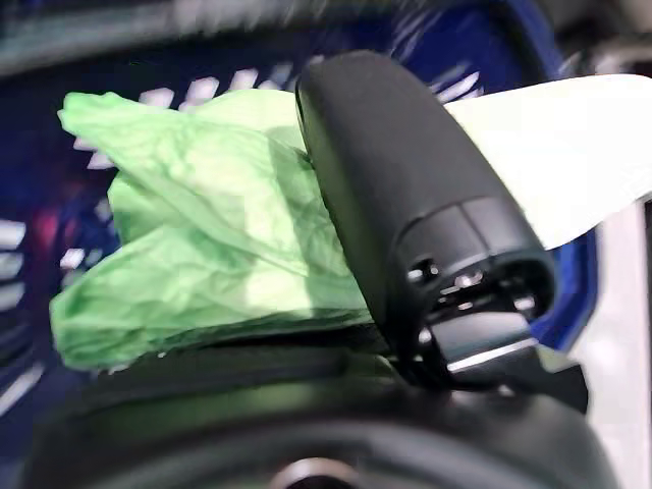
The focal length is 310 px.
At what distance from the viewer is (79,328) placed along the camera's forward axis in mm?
71

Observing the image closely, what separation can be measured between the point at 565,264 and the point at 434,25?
230 millimetres

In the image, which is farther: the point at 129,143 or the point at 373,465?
the point at 129,143

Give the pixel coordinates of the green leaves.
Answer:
[195, 233]

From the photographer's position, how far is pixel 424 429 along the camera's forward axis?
0.04m

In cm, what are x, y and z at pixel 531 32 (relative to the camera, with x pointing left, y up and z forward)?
(-16.9, 16.7, 24.8)

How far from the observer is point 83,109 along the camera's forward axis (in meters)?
0.09

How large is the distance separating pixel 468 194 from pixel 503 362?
29 mm

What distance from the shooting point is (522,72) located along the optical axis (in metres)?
0.27

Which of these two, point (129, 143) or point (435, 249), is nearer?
point (435, 249)

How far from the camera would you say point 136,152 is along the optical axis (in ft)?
0.29

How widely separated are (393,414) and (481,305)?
0.083 ft

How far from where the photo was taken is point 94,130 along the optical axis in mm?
87

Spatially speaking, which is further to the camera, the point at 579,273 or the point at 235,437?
the point at 579,273

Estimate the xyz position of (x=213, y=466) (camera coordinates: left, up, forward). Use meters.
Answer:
(0.014, -0.030, 0.041)

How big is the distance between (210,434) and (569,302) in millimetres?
316

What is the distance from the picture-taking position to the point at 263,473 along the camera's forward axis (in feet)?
0.14

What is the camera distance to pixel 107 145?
8.7 centimetres
